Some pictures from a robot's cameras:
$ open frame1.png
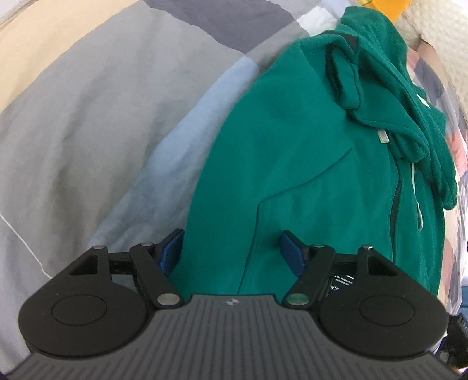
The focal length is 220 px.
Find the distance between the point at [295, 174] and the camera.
18.4 cm

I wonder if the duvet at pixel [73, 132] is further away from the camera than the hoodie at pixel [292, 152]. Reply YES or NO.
NO

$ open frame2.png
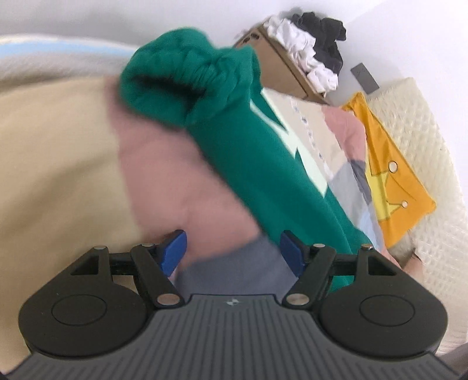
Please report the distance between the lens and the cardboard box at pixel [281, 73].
75.4 cm

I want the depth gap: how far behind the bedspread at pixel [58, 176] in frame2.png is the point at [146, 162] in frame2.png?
4.6 cm

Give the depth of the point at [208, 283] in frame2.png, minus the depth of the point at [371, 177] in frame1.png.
-9.6 cm

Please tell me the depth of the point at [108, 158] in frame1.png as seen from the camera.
14.7 cm

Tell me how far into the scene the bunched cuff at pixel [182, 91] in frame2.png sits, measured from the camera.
14.4 cm

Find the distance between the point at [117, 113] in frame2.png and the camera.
13.1 cm

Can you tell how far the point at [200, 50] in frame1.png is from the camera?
19.9 cm

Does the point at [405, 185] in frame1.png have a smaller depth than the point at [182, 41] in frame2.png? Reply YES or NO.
NO

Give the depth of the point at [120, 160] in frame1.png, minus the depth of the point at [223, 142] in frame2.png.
-2.3 cm

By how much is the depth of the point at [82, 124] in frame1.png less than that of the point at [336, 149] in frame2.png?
41.3 cm

